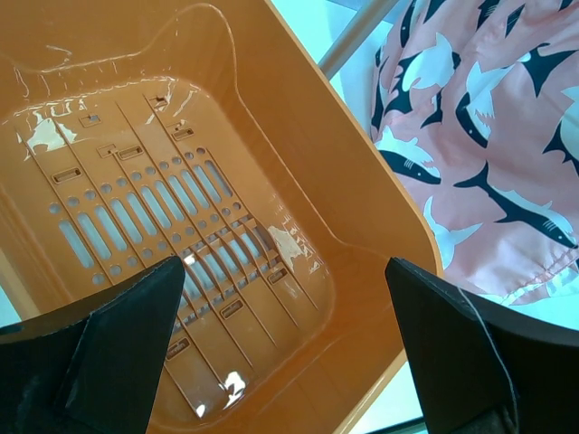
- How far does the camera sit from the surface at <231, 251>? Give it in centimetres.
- 38 centimetres
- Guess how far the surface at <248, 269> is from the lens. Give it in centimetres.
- 38 centimetres
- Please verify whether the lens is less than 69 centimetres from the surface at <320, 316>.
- Yes
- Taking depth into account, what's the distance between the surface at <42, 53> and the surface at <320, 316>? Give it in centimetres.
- 37 centimetres
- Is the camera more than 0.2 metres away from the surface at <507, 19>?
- Yes
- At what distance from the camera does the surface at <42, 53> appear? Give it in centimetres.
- 31 centimetres
